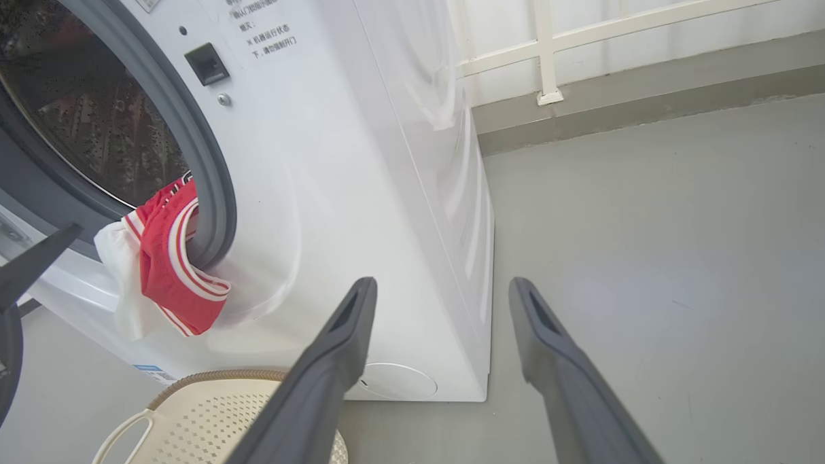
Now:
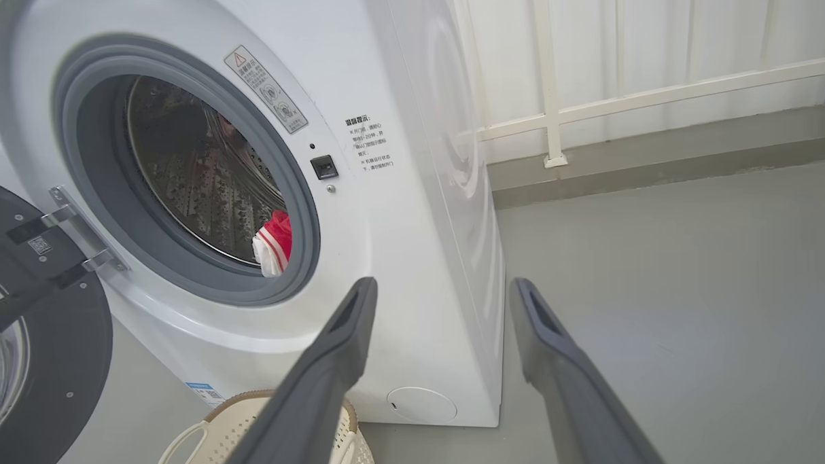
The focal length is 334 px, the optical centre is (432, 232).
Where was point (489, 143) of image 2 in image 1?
[474, 78]
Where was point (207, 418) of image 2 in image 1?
[151, 406]
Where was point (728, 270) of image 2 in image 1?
[749, 210]
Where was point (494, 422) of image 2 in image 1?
[481, 396]
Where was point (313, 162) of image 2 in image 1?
[190, 57]
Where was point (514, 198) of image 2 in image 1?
[503, 141]
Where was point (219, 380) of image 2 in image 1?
[167, 361]
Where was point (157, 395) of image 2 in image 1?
[116, 377]
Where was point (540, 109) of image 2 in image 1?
[532, 35]
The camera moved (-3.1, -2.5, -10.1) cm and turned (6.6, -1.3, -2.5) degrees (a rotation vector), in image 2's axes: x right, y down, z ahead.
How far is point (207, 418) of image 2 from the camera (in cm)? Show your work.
In image 1: (151, 406)
Lens distortion: too large to triangulate
Depth ≈ 52.1 cm
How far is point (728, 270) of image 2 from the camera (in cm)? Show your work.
In image 1: (749, 210)
Lens distortion: too large to triangulate
Depth ≈ 63.1 cm
